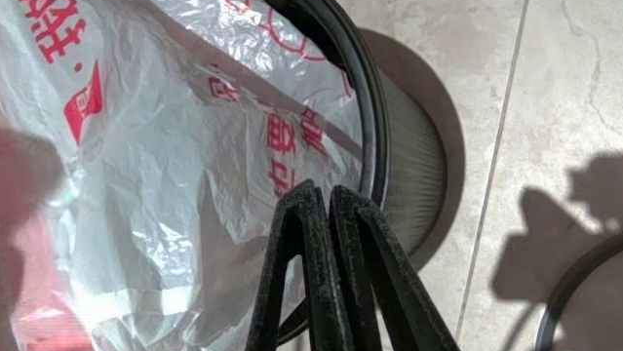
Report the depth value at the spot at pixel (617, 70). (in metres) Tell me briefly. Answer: Looks like 0.530 meters.
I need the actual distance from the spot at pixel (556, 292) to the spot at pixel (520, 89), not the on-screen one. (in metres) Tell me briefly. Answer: My estimate is 0.177 meters.
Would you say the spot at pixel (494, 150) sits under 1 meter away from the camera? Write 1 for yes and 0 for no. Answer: 1
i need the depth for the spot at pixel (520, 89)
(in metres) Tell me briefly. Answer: It's roughly 0.561 meters from the lens.
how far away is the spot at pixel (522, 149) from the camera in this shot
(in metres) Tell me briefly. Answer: Roughly 0.558 meters from the viewpoint.
